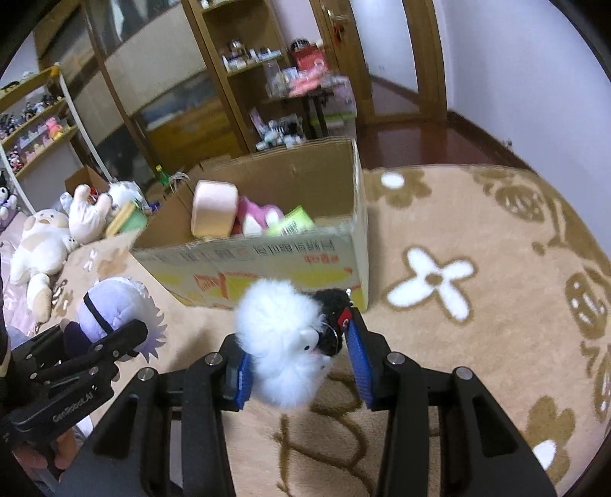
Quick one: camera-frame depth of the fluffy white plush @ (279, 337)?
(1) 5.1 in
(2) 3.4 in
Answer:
2
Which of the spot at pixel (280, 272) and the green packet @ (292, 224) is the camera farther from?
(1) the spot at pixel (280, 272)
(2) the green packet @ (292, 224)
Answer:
2
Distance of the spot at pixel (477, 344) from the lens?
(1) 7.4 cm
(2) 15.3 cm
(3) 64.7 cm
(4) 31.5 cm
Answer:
2
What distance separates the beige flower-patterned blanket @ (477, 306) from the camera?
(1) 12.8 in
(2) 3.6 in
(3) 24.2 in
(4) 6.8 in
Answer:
4
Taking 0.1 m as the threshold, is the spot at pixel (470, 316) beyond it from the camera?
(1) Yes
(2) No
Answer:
1
